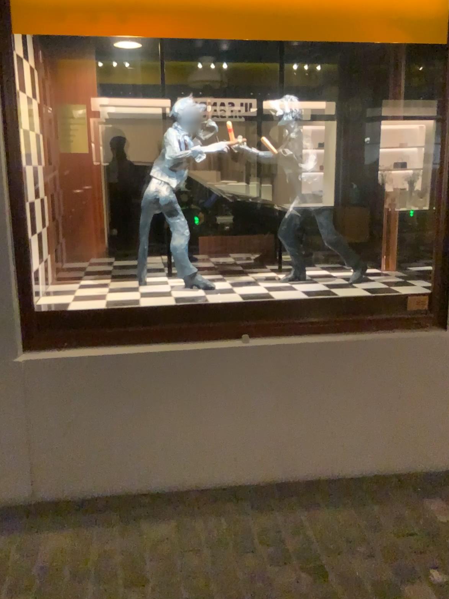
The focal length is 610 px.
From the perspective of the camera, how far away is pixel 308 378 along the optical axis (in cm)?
268

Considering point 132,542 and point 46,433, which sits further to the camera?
point 46,433

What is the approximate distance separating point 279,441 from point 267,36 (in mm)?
1721

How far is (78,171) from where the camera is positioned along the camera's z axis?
8.23 feet

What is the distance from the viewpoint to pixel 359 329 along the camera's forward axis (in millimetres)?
2731

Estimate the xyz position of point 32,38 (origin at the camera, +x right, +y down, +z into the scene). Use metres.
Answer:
(-0.74, -1.00, 2.35)

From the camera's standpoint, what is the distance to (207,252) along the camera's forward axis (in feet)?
12.3

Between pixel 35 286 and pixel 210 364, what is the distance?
813 millimetres

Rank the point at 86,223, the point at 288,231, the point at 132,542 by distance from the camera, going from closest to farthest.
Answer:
the point at 132,542 → the point at 86,223 → the point at 288,231

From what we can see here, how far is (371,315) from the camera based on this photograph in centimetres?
282

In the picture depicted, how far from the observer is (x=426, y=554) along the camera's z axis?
228cm

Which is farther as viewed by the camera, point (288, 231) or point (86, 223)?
point (288, 231)

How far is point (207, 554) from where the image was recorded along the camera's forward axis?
227 centimetres

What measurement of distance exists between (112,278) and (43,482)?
101cm

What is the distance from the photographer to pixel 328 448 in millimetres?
2772

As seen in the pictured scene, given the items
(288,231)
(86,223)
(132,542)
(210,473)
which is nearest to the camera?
(132,542)

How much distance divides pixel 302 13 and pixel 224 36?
337 millimetres

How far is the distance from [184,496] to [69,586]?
0.65 metres

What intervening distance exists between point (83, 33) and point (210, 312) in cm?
123

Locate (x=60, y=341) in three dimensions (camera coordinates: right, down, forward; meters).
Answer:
(-0.68, 0.17, 2.57)

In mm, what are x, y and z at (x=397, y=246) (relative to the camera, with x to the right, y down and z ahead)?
(1356, -417, 4773)

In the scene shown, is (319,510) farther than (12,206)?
Yes

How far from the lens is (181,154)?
2.58 metres
